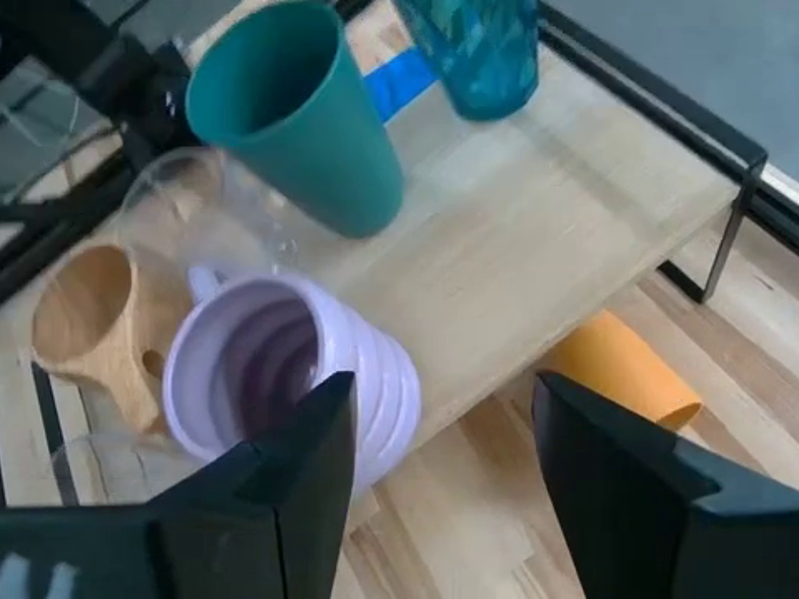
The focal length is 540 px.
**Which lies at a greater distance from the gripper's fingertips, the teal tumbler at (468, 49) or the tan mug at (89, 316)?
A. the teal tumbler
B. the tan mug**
B

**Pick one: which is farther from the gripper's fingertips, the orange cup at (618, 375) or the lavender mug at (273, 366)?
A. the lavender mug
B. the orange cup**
B

